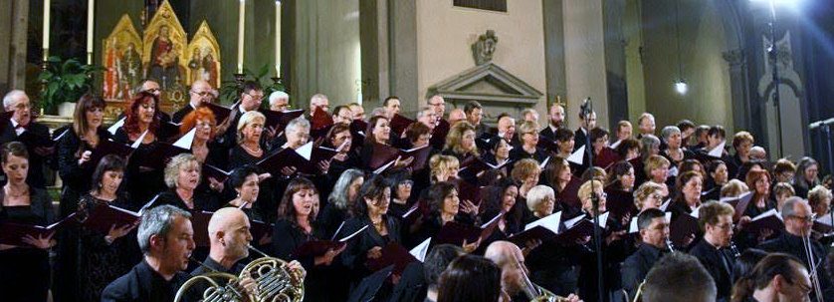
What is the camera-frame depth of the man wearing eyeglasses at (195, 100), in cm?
593.8
